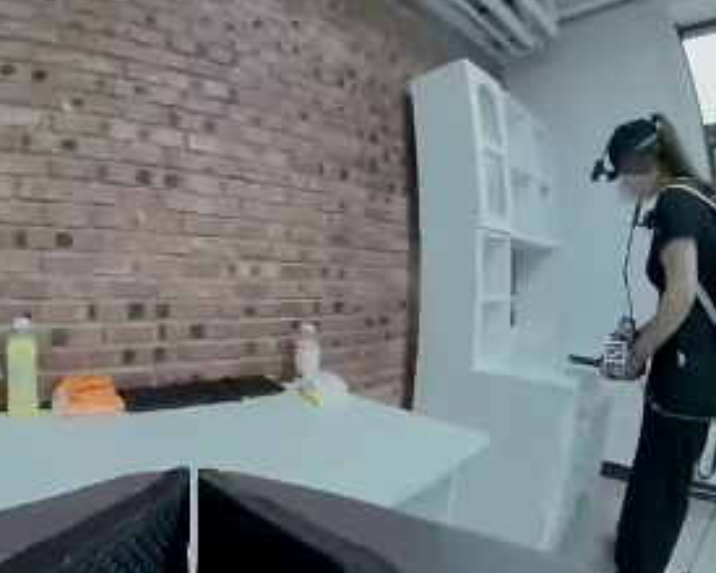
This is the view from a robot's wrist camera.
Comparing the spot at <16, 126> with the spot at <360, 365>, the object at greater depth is the spot at <360, 365>.
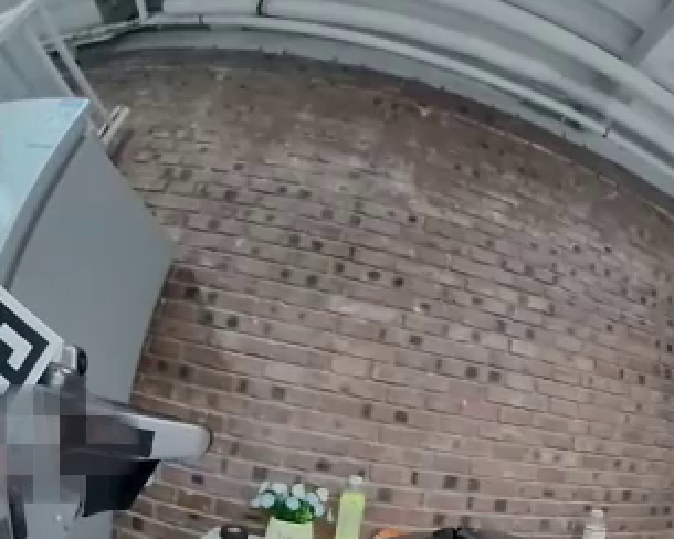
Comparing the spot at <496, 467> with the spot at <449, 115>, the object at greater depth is the spot at <449, 115>.
